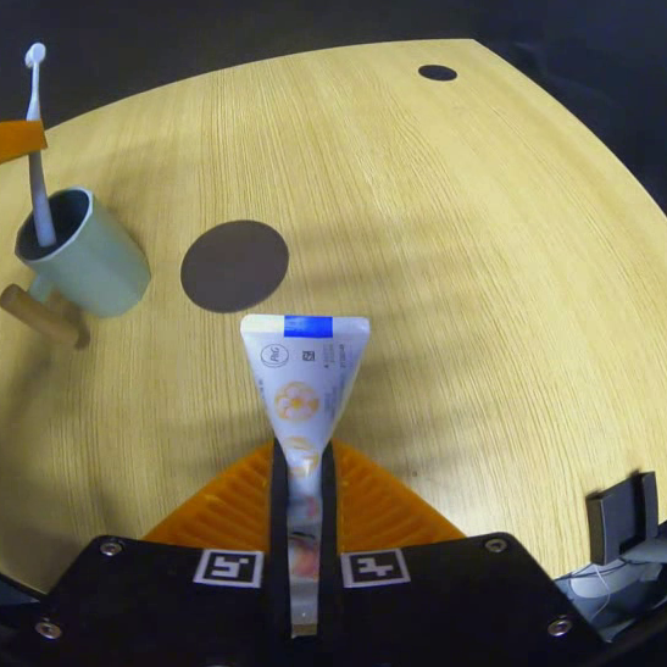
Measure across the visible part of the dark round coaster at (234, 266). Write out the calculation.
True size ≈ 9.0 cm
Edge pixels: (187, 293), (283, 238)
Size in the image = √((283 - 187)² + (293 - 238)²) = 111 px
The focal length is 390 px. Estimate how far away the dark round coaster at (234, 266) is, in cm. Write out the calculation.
Depth = focal length × true size / size in the image = 390 × 9.0 / 111 = 31.6 cm
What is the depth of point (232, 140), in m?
0.395
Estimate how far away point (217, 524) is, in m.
0.088
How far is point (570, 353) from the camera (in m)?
0.217
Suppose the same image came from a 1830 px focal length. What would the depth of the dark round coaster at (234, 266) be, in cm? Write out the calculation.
Depth = focal length × true size / size in the image = 1830 × 9.0 / 111 = 148.4 cm
